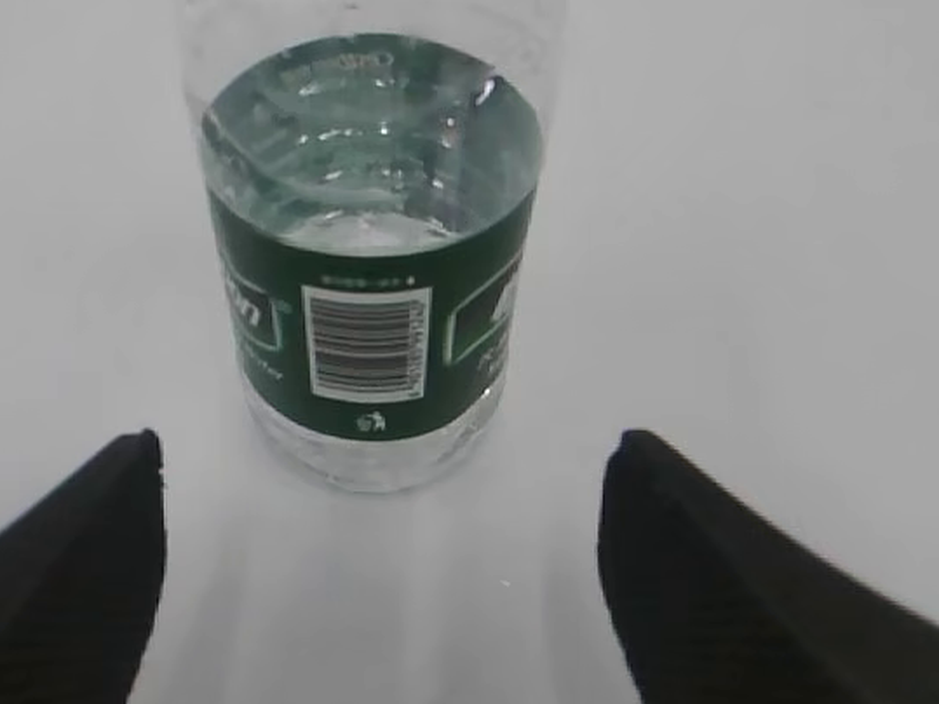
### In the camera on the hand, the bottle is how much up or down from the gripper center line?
Should be 33 mm up.

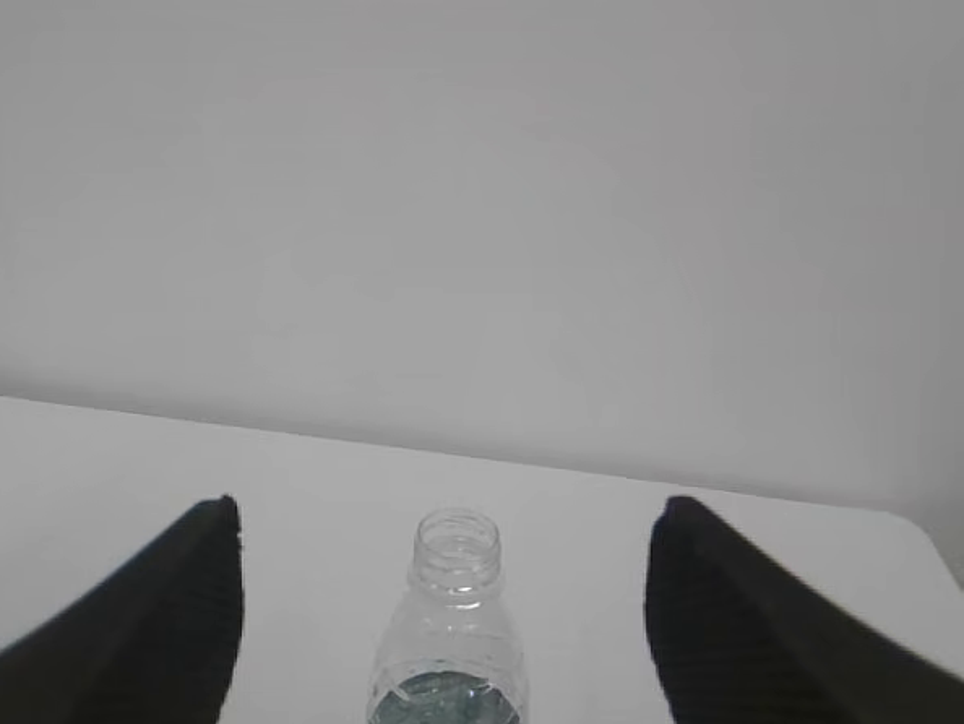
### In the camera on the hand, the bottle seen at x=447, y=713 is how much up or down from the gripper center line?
Should be 148 mm down.

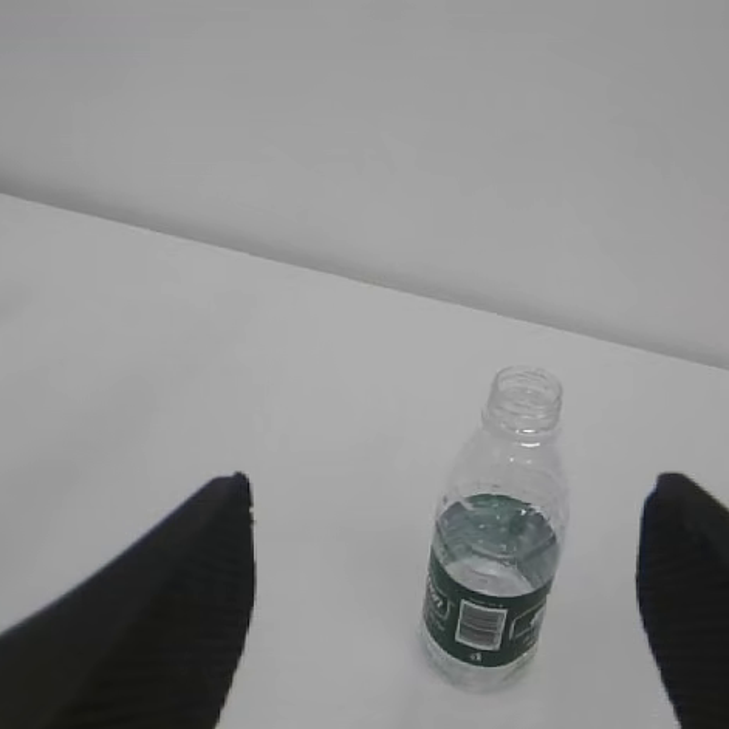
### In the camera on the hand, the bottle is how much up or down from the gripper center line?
Should be 128 mm down.

